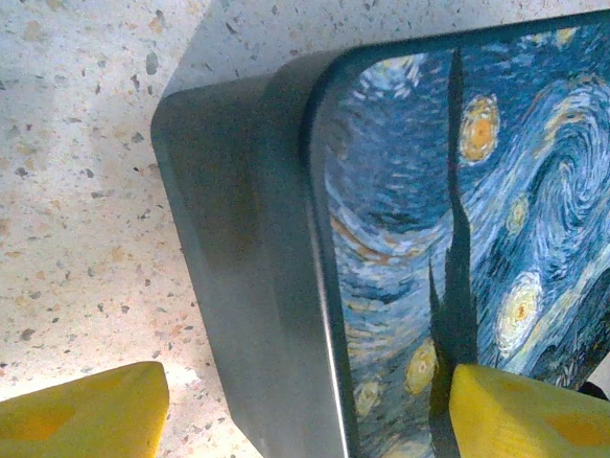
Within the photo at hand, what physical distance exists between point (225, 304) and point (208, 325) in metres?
0.028

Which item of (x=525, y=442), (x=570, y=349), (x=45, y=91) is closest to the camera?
(x=525, y=442)

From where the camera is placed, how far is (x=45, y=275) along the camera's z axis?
10.3 cm

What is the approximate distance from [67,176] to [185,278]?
0.044m

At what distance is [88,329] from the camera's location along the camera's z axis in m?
0.112

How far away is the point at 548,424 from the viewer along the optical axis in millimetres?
66

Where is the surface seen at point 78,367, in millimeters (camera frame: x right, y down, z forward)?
(-64, 39, 113)

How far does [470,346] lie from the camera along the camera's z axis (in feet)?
0.300

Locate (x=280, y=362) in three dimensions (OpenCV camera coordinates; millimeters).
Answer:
(-5, 28, 85)

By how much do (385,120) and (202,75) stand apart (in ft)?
0.247

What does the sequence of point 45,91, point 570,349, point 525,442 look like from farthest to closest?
point 570,349 > point 45,91 > point 525,442

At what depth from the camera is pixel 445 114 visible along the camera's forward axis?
6.8cm

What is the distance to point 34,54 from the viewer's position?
9.3cm

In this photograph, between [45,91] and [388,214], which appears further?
[45,91]

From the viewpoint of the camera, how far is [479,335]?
0.306ft

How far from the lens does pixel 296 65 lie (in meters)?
0.063

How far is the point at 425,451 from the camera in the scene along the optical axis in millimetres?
90

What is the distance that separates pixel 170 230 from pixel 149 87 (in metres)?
0.040

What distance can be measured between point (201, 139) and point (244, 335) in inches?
1.88

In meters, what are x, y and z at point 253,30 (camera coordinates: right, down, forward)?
(-0.016, -0.060, 0.124)

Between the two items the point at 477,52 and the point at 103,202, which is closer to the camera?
the point at 477,52

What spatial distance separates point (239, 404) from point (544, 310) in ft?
0.313

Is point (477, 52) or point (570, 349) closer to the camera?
point (477, 52)
